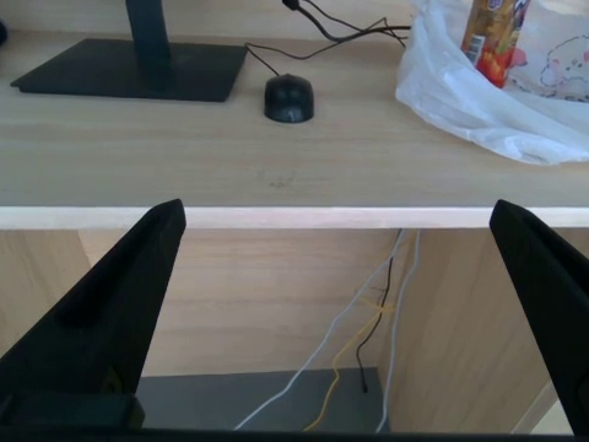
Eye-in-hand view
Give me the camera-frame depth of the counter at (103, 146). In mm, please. Somewhere near 344 mm.
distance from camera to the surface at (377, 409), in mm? Somewhere near 1098 mm.
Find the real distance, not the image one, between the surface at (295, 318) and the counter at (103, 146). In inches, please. Around 31.3 in, point to point.
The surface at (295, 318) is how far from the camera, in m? Close to 1.054 m.
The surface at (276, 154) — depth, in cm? The camera is 34.3 cm from the surface at (276, 154).
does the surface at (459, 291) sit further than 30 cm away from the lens yes
